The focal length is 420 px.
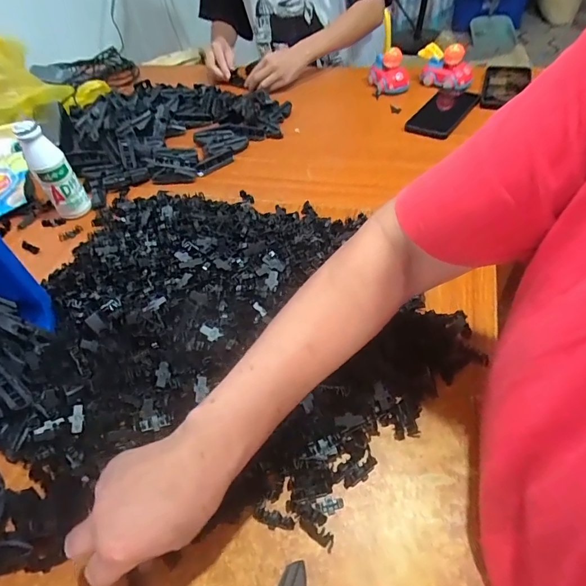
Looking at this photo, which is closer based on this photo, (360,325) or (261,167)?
(360,325)

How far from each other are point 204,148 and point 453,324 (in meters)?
0.532

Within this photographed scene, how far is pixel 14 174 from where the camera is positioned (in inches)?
27.97

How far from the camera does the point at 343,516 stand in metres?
0.351

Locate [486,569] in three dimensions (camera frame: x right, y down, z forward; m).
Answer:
(0.145, 0.208, 0.317)

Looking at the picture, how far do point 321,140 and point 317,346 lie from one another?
0.565 meters

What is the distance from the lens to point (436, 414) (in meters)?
0.402

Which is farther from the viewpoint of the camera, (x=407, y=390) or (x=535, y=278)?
(x=407, y=390)

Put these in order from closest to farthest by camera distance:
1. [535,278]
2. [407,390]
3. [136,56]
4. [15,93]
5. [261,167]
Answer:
[535,278] < [407,390] < [261,167] < [15,93] < [136,56]

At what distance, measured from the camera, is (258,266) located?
18.38 inches

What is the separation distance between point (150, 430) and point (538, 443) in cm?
30.6

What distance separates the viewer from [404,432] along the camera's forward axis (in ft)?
1.282

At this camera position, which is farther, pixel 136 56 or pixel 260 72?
pixel 136 56

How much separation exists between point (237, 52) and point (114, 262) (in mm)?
950

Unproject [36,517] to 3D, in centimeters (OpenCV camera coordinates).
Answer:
(-21.2, 18.6, 34.9)

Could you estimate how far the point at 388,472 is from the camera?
37.0 centimetres

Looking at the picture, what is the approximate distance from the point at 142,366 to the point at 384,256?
0.821 feet

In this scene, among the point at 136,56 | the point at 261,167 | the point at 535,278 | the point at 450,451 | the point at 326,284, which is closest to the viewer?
the point at 535,278

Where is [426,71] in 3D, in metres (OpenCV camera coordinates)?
(0.272, -0.451, 0.861)

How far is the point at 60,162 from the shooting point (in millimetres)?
623

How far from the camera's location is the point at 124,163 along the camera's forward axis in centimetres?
71.8

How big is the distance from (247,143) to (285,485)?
0.601 meters

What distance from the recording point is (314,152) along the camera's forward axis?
2.462 ft
